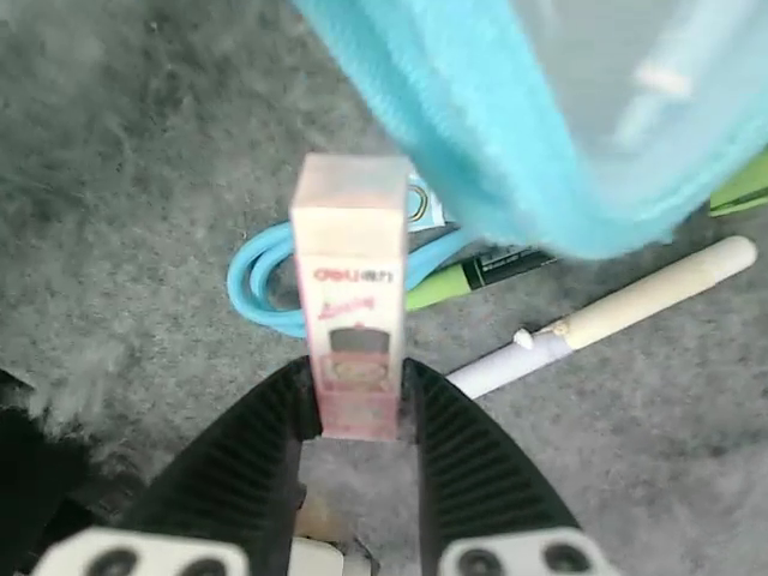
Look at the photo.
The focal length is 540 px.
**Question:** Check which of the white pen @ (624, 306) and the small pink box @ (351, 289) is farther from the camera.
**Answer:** The white pen sits farther back.

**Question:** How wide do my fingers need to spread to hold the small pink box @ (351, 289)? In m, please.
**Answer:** roughly 0.020m

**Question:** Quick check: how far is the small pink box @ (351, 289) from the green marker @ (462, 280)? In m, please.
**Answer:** Close to 0.087m.

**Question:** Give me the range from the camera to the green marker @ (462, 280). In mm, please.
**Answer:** Maybe 182mm.

